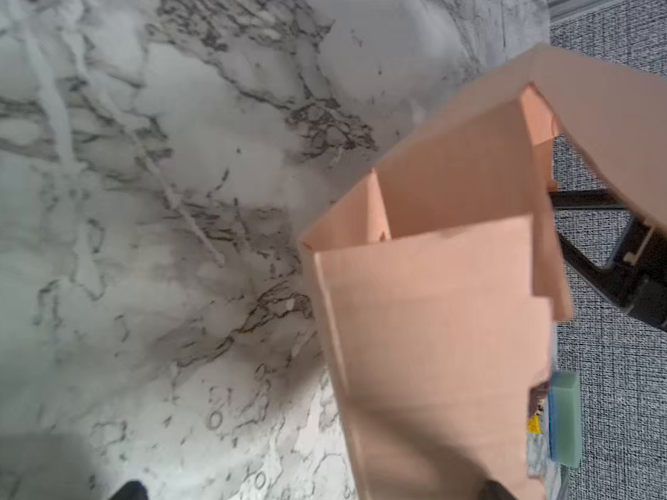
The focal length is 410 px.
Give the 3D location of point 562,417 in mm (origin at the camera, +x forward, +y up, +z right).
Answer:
(555, -211, 303)

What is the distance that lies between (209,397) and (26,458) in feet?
0.158

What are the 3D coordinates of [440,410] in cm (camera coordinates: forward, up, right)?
(8.7, -3.3, 2.3)

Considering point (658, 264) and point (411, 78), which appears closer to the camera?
point (658, 264)

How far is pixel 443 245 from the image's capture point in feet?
0.253

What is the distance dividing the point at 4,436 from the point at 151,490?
0.131 feet

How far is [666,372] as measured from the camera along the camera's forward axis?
631mm

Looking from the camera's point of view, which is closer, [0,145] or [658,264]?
[0,145]

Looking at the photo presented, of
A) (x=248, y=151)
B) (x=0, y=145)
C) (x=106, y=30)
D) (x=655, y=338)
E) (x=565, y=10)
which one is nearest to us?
(x=0, y=145)

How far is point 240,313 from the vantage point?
0.133m

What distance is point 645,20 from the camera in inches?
26.16

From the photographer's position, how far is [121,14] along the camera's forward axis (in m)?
0.105

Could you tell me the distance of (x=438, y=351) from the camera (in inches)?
3.27

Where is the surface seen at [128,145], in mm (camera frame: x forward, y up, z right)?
(105, 26, -54)

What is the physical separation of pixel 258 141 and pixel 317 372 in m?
0.088

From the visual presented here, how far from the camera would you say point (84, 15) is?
0.098 metres

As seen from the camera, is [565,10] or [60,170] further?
[565,10]

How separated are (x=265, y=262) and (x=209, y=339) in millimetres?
34

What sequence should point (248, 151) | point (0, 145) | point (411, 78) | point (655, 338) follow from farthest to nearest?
1. point (655, 338)
2. point (411, 78)
3. point (248, 151)
4. point (0, 145)

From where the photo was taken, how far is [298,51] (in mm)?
166

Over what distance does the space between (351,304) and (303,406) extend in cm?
9.0

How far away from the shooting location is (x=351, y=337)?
0.082 m
